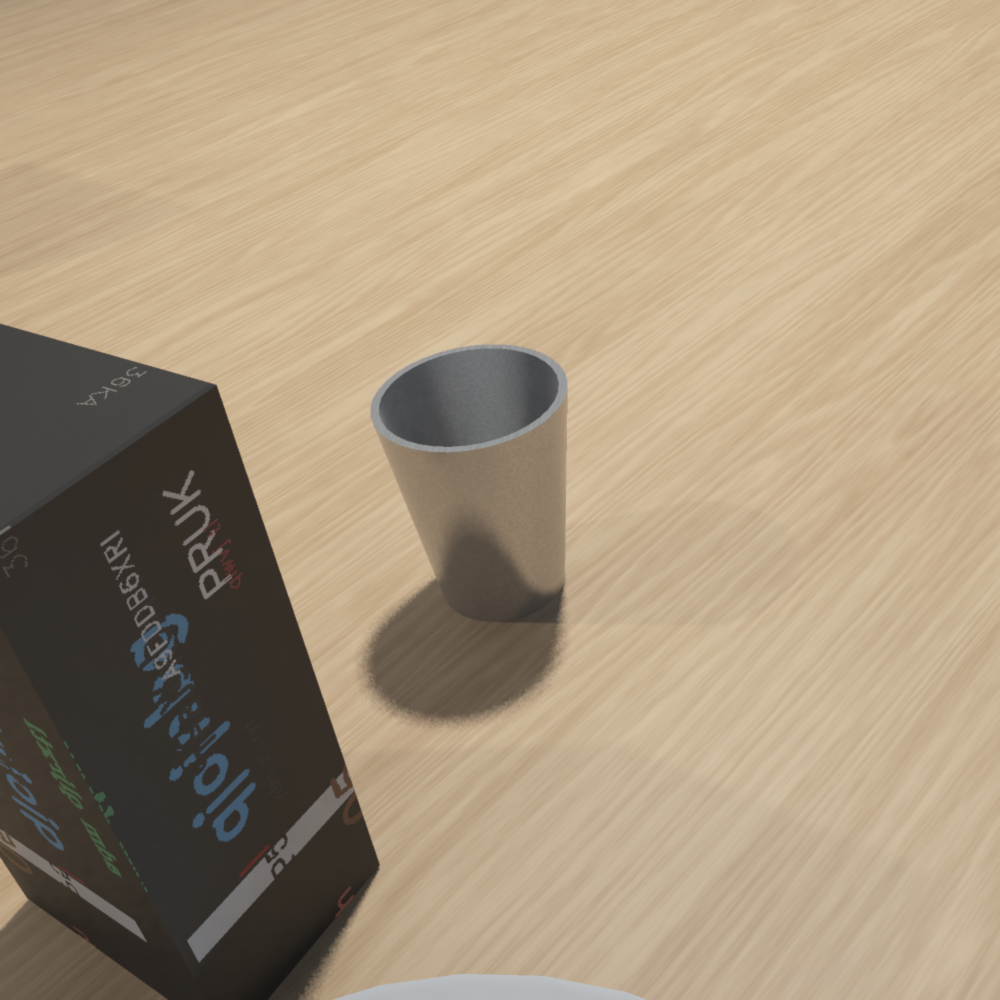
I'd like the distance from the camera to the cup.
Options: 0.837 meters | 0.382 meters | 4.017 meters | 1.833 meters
0.382 meters
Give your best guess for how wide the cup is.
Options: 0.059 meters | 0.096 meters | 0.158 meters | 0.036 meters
0.059 meters
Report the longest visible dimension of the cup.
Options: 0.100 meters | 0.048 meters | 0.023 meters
0.100 meters
